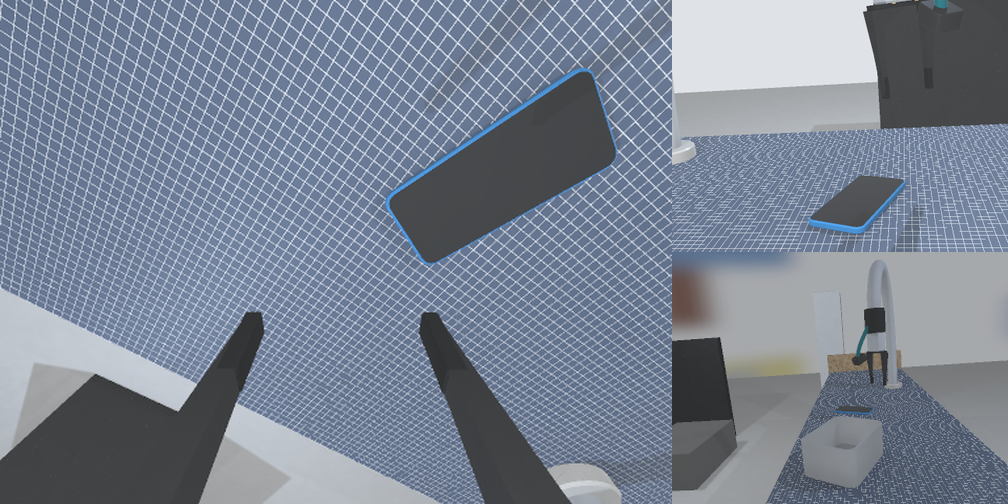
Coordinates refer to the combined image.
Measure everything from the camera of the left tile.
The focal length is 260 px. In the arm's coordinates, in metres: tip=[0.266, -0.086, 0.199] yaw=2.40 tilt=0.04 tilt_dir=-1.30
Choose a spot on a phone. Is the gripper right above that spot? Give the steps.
Phone: at (507, 168)
Going straight down, the gripper lands at: (346, 230)
Offset right in the image: about 0.108 m
Offset up in the image: about 0.048 m
Image right, in the arm's axes = (cos(yaw), sin(yaw)) = (cos(2.40), sin(2.40)) = (-0.737, 0.675)
Image up, in the arm's axes = (-sin(yaw), cos(yaw)) = (-0.675, -0.737)
Move = offset right * image right + offset up * image up = 0.108 * (-0.737, 0.675) + 0.048 * (-0.675, -0.737) = (-0.112, 0.038) m
New position = tip + move = (0.266, -0.086) + (-0.112, 0.038) = (0.154, -0.048) m
Length of the move = sqrt((-0.112)^2 + 0.038^2) = 0.118 m
Lined up (within 0.02 m)? 0.118 >= 0.02, so no
